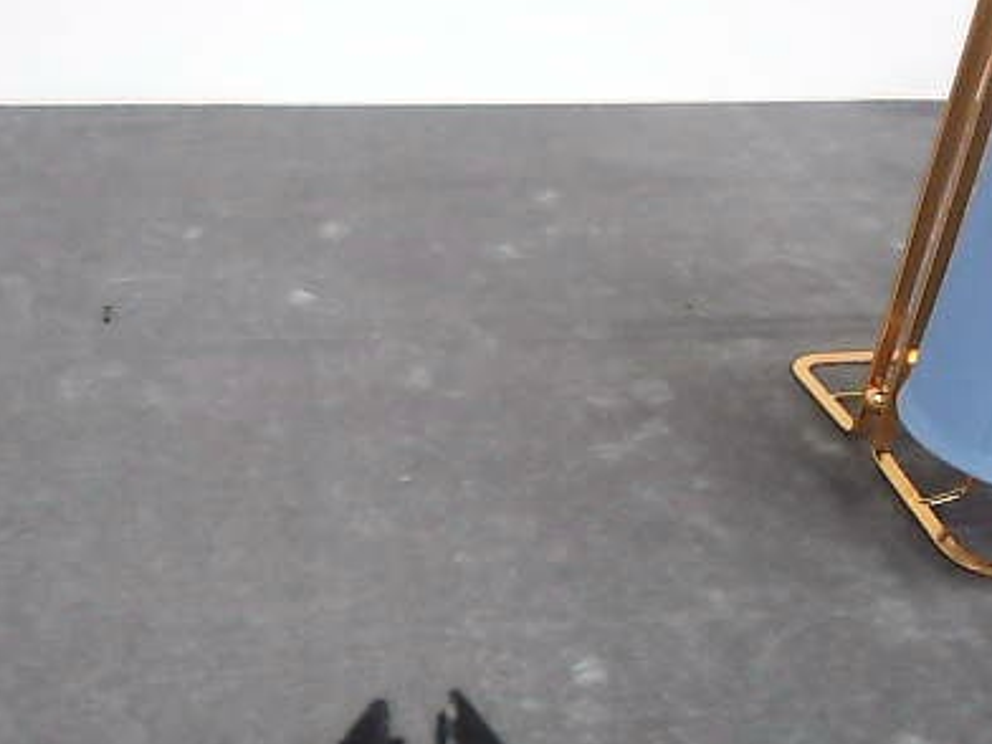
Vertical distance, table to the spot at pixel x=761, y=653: 0 cm.
